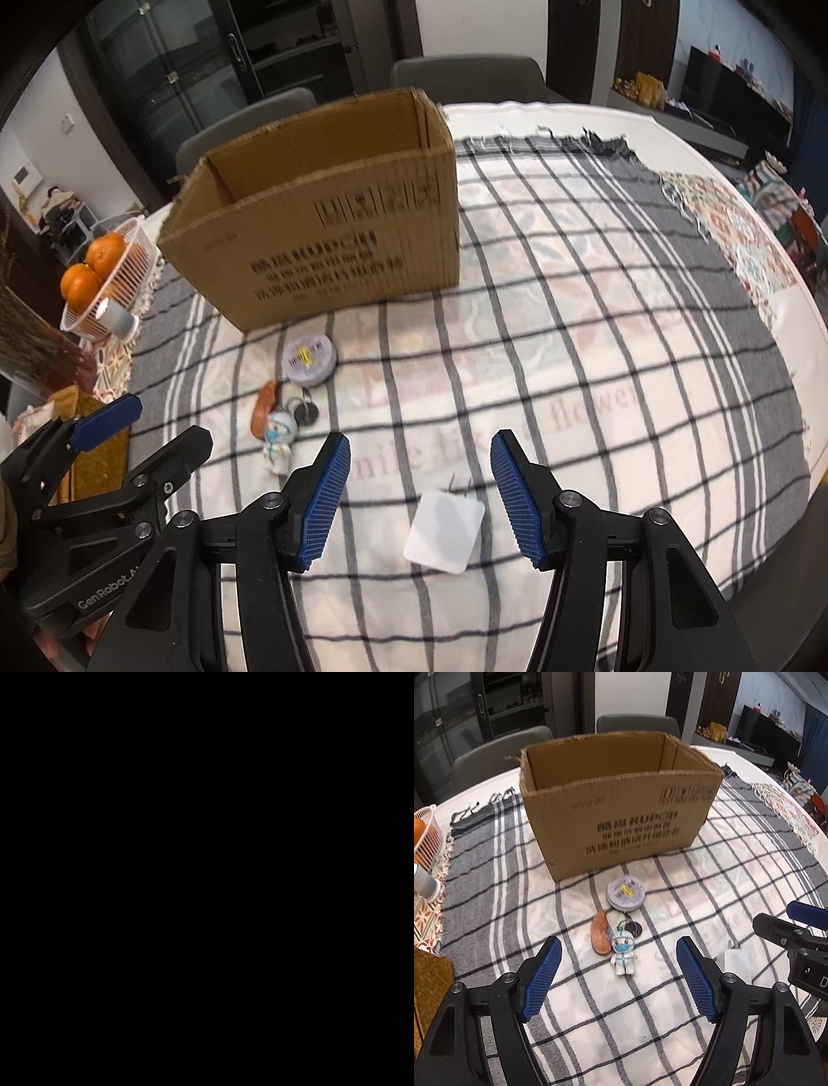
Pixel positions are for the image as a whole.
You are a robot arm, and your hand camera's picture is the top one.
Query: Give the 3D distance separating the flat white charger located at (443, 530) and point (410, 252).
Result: 20.5 cm
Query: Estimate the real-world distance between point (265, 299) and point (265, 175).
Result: 14.9 cm
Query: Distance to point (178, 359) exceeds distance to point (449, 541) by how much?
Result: 12.1 cm
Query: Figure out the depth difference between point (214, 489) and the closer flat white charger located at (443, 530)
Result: 4.6 cm
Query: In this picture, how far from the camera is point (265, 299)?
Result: 26.2 cm
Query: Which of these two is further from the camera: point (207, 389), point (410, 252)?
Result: point (207, 389)
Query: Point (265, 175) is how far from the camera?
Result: 27.8 cm
